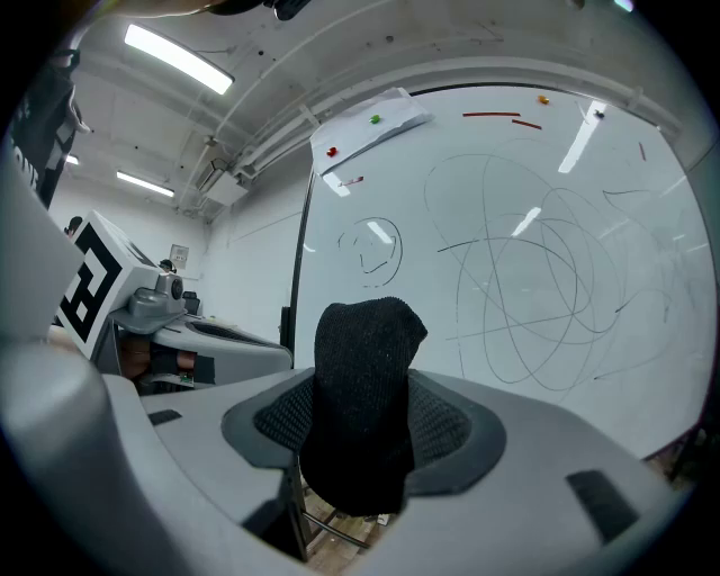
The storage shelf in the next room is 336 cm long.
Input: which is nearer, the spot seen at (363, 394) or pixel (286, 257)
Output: The spot seen at (363, 394).
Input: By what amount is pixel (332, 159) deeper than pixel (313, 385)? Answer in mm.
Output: ~276 millimeters.
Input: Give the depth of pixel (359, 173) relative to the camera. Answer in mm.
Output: ~330 millimeters.
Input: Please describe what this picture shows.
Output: A fisheye view from a grey gripper holding something covered in black knit fabric in front of a scribbled-on whiteboard, with a black-and-white marker cube and more grey equipment to the left in a white room.
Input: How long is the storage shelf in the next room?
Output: 336 cm
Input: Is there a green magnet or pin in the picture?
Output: Yes, there is a green one on the white sheet near the top.
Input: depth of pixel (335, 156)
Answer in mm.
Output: ~372 millimeters.
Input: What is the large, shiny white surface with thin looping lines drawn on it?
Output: It is a whiteboard.
